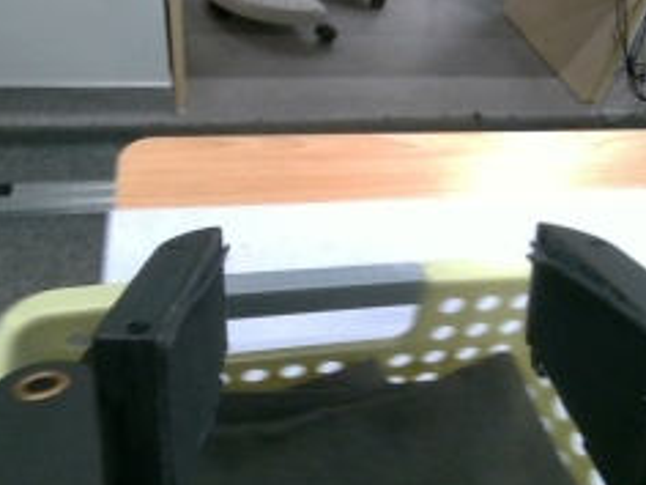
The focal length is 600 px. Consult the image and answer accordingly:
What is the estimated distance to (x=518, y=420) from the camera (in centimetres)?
21.1

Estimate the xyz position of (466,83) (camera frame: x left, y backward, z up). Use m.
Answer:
(-0.416, -1.720, 0.461)

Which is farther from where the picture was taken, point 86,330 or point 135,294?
point 86,330

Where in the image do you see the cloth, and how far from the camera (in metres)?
(395, 469), 0.191 metres

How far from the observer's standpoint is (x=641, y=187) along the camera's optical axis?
17.85 inches

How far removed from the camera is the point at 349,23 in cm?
189.9

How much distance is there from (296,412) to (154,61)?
1294mm

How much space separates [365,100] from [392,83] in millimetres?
130

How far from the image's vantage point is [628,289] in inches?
3.18

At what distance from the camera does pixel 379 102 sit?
5.207 feet

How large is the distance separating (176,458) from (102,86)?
4.671 ft

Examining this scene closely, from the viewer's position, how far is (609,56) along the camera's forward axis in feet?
5.301

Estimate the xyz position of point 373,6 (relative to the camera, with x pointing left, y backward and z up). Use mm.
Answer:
(-170, -2002, 797)

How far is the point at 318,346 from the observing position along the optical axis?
0.234m

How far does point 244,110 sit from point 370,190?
1.138m

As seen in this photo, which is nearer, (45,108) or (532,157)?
(532,157)

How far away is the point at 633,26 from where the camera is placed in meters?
1.560

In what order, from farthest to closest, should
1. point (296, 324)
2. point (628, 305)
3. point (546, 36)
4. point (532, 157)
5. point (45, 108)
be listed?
1. point (546, 36)
2. point (45, 108)
3. point (532, 157)
4. point (296, 324)
5. point (628, 305)
